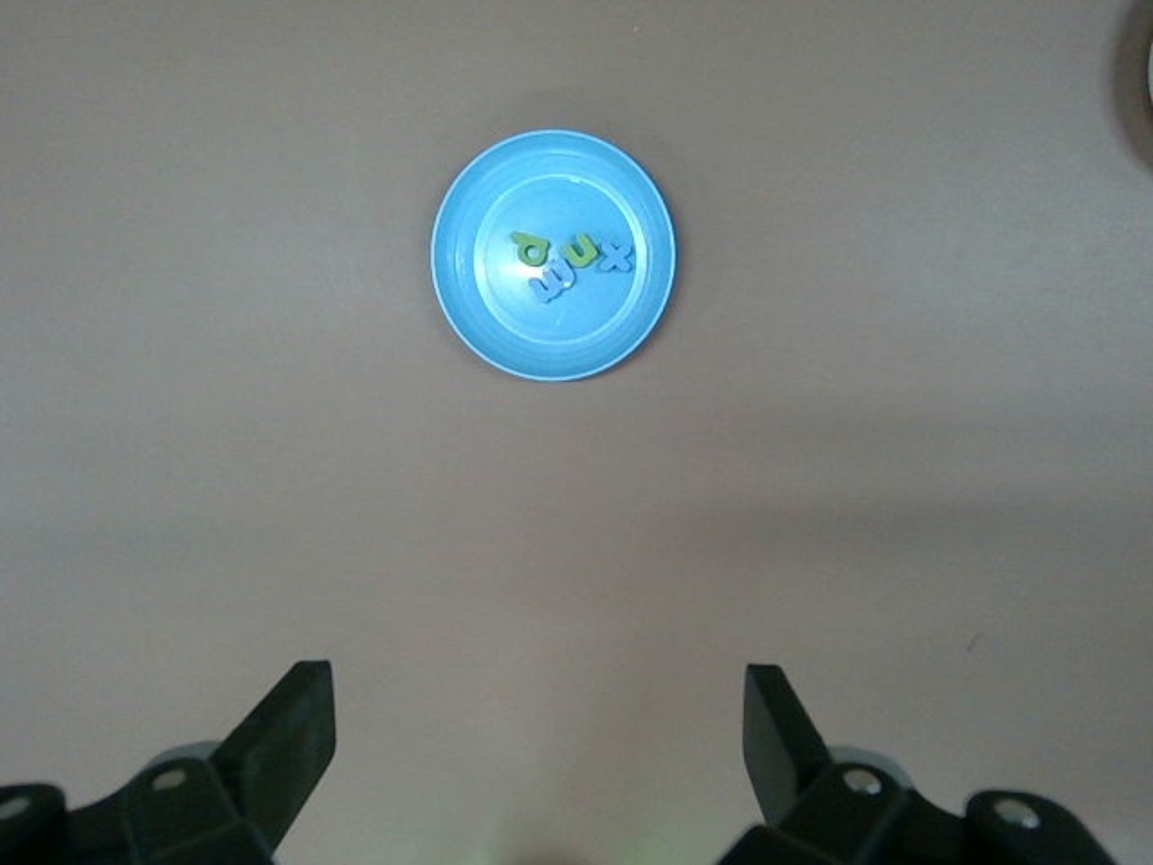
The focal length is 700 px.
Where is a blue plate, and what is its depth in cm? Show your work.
Pixel: (553, 247)
Endpoints: (553, 130), (553, 379)
Apparent span = 379 - 130 = 249 px
True span ~ 19.9 cm
Depth = focal length * true span / apparent span = 700 * 19.9 / 249 = 55.9 cm
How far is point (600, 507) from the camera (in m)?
0.62
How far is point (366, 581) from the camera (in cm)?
64.4
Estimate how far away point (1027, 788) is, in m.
0.64
